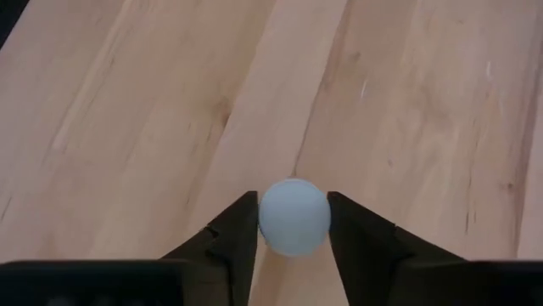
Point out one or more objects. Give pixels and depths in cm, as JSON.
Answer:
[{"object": "white cap", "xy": [293, 217], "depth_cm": 8.7}]

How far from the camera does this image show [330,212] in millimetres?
93

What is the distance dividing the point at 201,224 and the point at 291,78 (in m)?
0.098

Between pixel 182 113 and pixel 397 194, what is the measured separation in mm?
131

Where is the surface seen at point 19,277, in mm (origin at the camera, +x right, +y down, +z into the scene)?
(-32, 16, 35)

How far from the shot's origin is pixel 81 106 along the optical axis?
0.517 ft

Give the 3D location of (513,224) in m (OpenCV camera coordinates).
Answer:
(0.137, 0.040, 0.154)

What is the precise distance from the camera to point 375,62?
0.170 m

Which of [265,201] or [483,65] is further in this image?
[483,65]

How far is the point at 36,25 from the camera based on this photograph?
0.166 m

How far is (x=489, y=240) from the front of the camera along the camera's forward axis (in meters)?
0.152

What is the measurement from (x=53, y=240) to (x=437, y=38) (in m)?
0.253

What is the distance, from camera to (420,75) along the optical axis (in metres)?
0.170

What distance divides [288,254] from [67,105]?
0.153 m

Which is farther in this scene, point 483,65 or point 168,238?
point 483,65

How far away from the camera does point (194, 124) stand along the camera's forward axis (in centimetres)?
15.8

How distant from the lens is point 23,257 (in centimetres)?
14.1

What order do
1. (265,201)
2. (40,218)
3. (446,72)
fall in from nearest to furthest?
(265,201) < (40,218) < (446,72)
